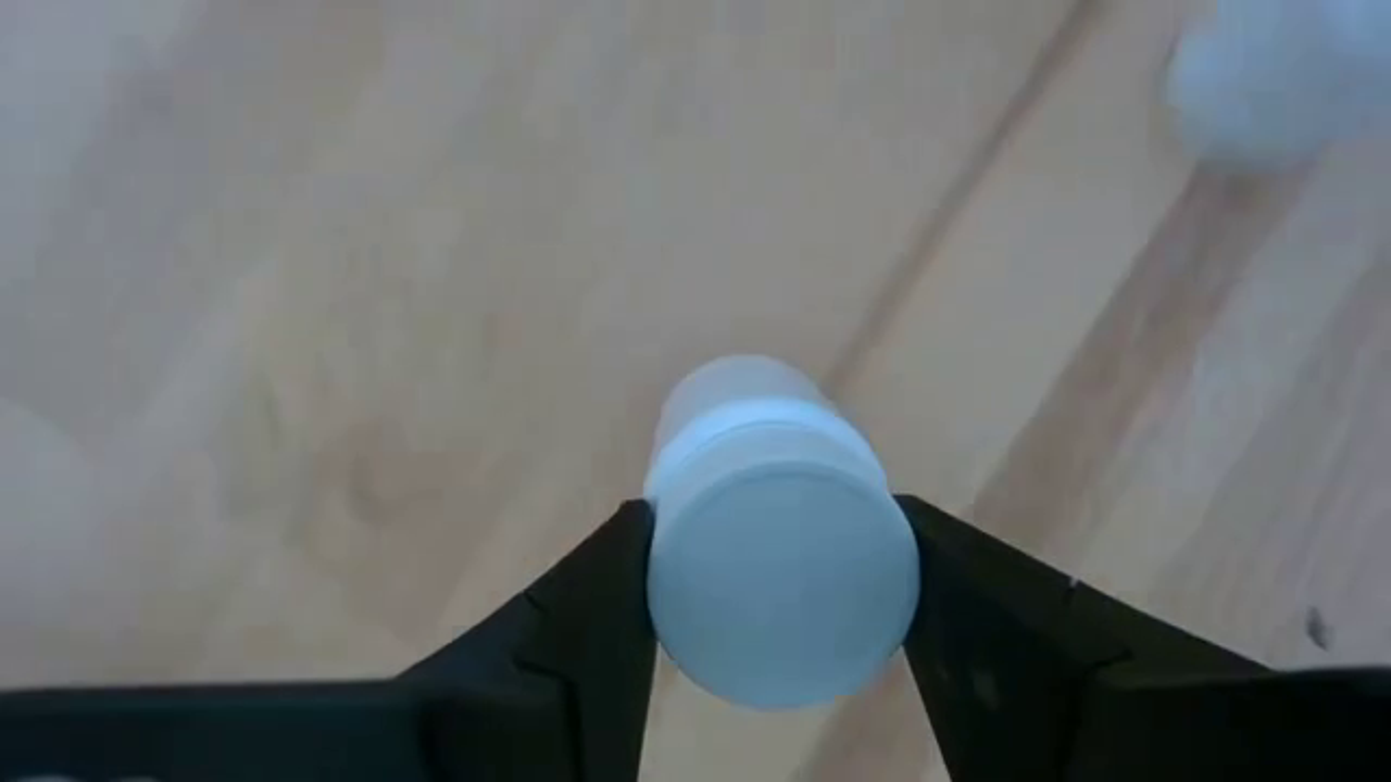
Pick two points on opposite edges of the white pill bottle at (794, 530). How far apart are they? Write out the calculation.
Actual size ≈ 3.4 cm
Edges: (652, 536), (908, 526)
Size in the image = √((908 − 652)² + (536 − 526)²) = 256 px
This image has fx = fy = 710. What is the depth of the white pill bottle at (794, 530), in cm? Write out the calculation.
Depth = focal length × actual size / size in the image = 710 × 3.4 / 256 = 9.4 cm
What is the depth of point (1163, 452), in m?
0.176
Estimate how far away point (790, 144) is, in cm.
18.2
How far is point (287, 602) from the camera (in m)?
0.177
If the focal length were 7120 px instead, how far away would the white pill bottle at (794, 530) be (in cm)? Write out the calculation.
Depth = focal length × actual size / size in the image = 7120 × 3.4 / 256 = 94.6 cm
